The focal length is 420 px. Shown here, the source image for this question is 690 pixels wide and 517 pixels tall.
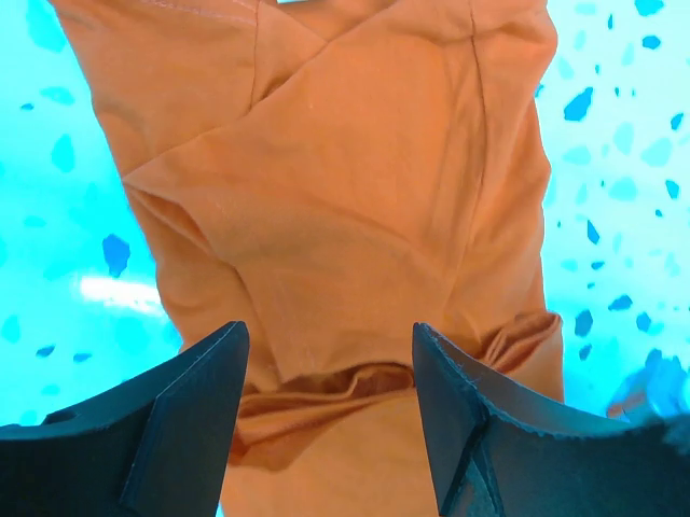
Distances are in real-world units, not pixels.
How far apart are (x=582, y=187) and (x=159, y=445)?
267 millimetres

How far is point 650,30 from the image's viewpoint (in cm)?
24.8

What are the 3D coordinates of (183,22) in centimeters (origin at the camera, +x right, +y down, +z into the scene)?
(-7.9, -11.3, 19.5)

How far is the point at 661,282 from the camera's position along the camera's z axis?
28.6 centimetres

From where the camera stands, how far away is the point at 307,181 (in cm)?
22.1

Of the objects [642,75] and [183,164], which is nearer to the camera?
[183,164]

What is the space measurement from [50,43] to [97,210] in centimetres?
7.5

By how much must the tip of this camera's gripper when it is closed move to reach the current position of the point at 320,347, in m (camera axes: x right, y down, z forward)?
(-0.009, 0.023, 0.085)

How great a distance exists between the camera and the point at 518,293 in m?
0.257

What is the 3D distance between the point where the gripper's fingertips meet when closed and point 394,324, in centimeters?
10.0

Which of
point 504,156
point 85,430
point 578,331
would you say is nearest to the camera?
point 85,430

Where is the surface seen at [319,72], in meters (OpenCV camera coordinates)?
(-0.016, -0.096, 0.213)

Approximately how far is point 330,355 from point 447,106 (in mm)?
153

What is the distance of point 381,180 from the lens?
22.9cm

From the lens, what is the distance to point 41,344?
0.207 m

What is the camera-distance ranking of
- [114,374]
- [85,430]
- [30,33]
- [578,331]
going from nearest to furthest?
[85,430]
[30,33]
[114,374]
[578,331]

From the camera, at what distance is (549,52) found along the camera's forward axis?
9.18 inches

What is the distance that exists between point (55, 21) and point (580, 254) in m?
0.308

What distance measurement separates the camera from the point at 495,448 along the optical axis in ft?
0.224

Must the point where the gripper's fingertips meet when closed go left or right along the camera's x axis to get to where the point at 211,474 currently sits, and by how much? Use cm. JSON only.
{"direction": "left", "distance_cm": 2.8}

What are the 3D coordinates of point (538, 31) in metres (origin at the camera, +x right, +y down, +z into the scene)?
(0.104, -0.128, 0.231)

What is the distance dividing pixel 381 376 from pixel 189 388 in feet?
0.544

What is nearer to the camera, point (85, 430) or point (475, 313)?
point (85, 430)

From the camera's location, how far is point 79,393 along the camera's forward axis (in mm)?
216

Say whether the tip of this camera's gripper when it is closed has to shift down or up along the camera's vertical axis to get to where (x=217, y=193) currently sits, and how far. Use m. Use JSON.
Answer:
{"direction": "up", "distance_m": 0.059}

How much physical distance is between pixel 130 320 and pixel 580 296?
0.270 metres
